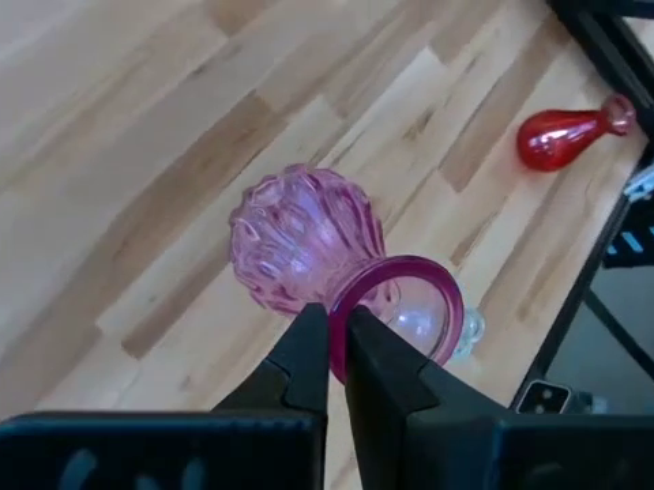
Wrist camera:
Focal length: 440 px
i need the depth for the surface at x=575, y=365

1782 mm

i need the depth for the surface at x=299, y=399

61 mm

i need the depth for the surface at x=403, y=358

77 mm

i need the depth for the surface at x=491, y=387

461 mm

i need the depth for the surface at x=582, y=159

571 mm

